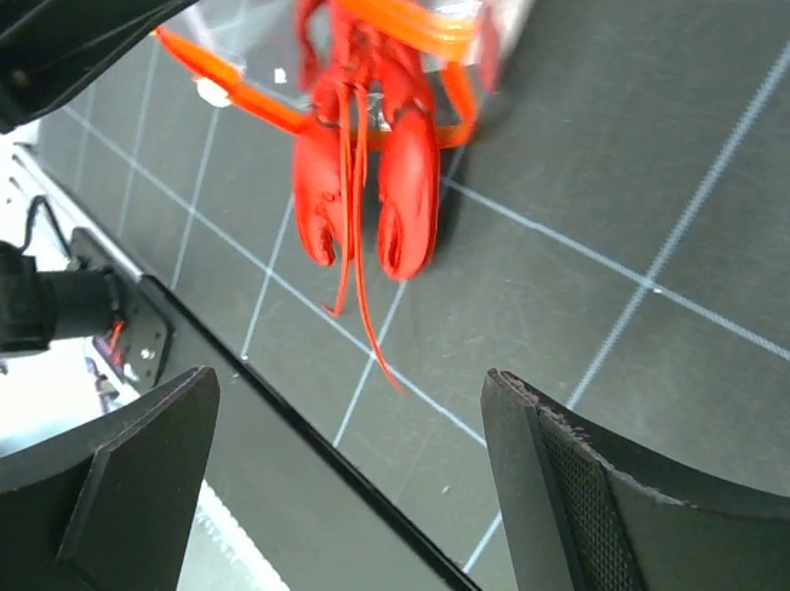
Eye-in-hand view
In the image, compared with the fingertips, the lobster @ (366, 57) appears higher.
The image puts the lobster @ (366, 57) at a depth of 26.3 centimeters.
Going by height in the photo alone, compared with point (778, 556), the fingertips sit higher.
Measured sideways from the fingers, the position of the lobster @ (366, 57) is 0.6 centimeters right.
